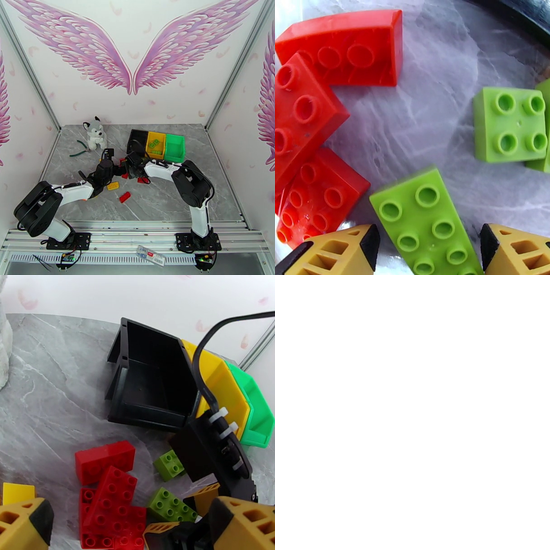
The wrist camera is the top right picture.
Looking at the image, how far left or right of the fingertips is the light green brick @ (425, 213) (cm)?
=> left: 0.3 cm
in the cam frame, jaws up or down toward the light green brick @ (425, 213)
a: up
b: down
=> a: up
Please report the distance between the lens and the light green brick @ (425, 213).
a: 7.2 cm
b: 5.1 cm
c: 10.3 cm
d: 3.6 cm
=> a: 7.2 cm
